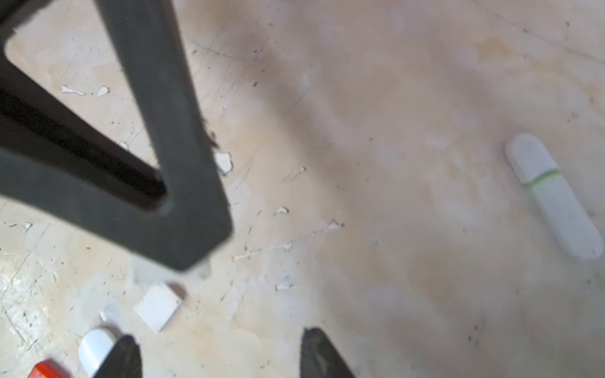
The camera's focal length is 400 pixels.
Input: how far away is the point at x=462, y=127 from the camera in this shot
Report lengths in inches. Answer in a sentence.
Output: Relative to the camera, the point at x=462, y=127 sits at a depth of 9.4 inches.
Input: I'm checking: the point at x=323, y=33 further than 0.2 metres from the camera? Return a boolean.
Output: True
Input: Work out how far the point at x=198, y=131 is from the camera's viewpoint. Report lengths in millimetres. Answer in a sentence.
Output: The distance from the camera to the point at x=198, y=131 is 72 millimetres.
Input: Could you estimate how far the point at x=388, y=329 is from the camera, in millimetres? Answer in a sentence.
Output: Seen from the camera, the point at x=388, y=329 lies at a depth of 214 millimetres.
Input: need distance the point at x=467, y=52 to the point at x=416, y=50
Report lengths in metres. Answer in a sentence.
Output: As the crow flies, the point at x=467, y=52 to the point at x=416, y=50 is 0.029 metres.
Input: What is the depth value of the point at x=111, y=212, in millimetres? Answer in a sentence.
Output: From the lens, the point at x=111, y=212 is about 73 millimetres away.
